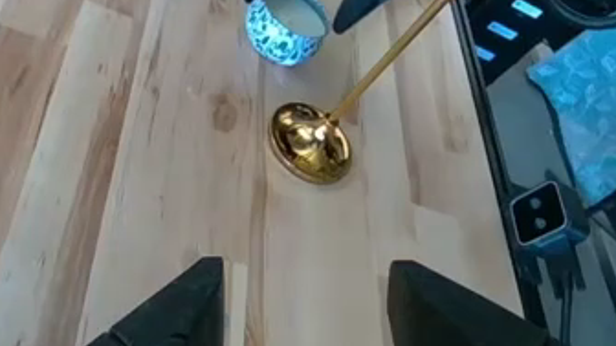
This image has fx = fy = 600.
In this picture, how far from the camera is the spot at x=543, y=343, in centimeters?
~7.5 cm
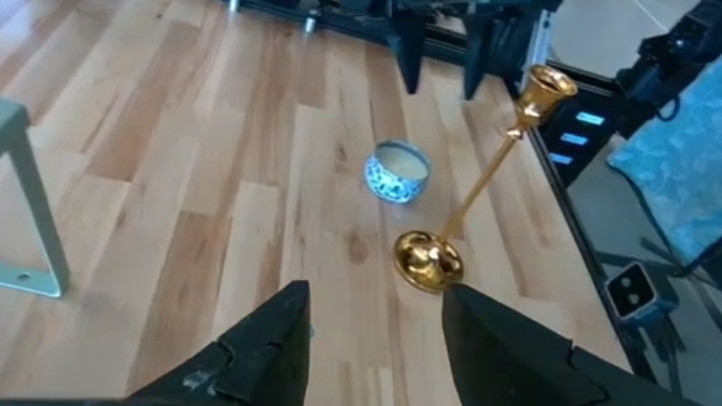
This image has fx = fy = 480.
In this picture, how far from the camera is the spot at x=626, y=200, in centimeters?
~251.5 cm
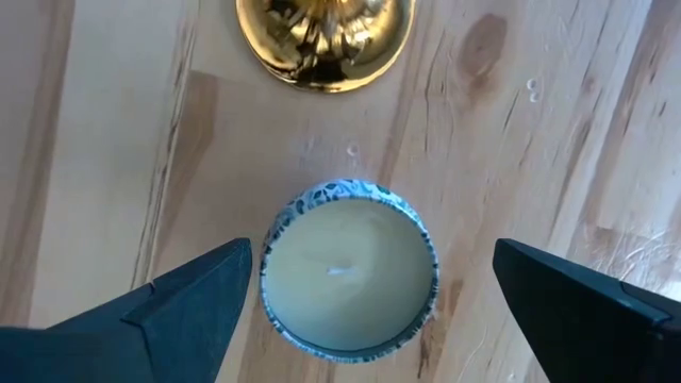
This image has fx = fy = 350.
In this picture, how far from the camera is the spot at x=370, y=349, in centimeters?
~12.1 cm
